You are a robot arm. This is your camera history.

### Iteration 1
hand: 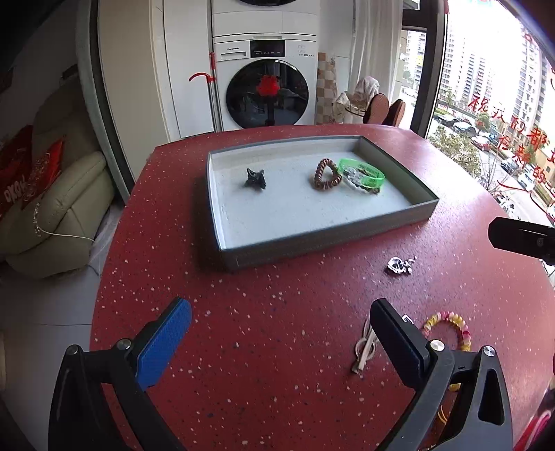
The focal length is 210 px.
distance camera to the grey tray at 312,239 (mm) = 203
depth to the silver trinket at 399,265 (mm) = 206

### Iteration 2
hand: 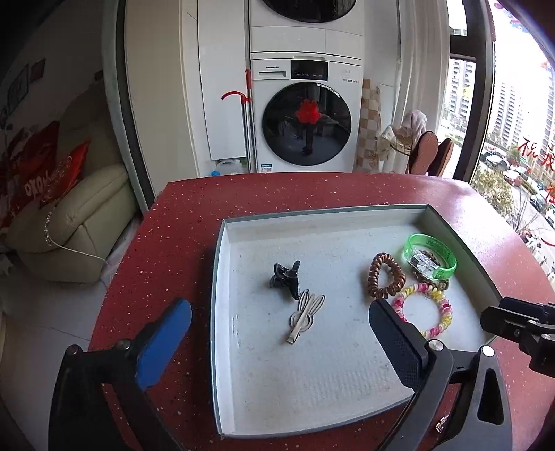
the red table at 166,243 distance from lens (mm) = 267
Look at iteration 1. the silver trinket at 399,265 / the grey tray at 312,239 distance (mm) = 102

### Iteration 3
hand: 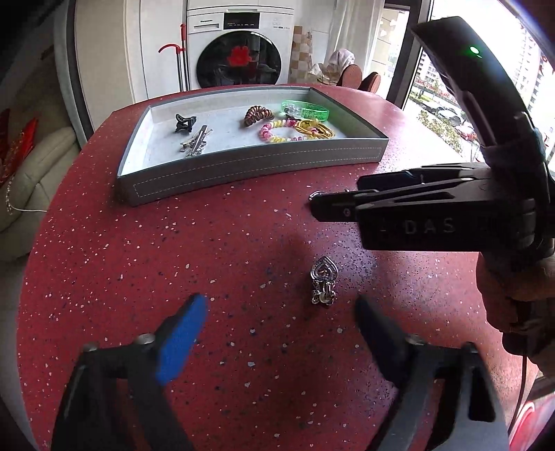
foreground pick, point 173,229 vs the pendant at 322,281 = pendant at 322,281
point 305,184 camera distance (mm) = 201
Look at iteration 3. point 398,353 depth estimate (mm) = 61

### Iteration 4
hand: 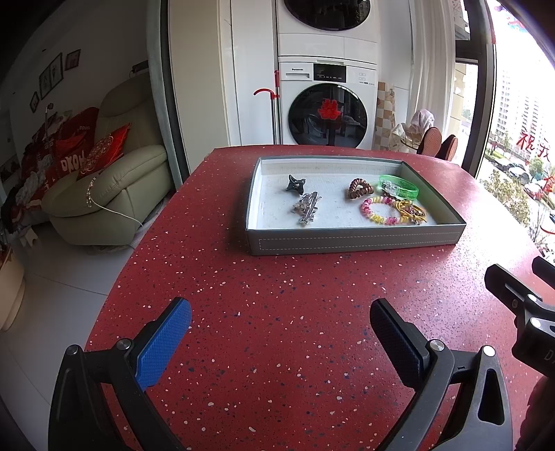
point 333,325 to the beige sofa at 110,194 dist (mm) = 986
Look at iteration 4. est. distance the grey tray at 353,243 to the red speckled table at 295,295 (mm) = 87
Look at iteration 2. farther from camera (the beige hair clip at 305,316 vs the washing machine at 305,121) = washing machine
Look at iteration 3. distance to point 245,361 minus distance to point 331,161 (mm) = -108
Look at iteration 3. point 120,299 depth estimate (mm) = 118
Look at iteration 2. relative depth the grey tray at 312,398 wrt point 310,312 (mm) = -57
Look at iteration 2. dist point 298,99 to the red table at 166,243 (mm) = 1028
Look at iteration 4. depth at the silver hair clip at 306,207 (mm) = 279
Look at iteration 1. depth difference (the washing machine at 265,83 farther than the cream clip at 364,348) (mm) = 838
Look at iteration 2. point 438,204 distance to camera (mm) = 332
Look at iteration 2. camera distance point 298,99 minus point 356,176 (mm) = 546
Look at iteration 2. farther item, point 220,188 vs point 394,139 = point 394,139
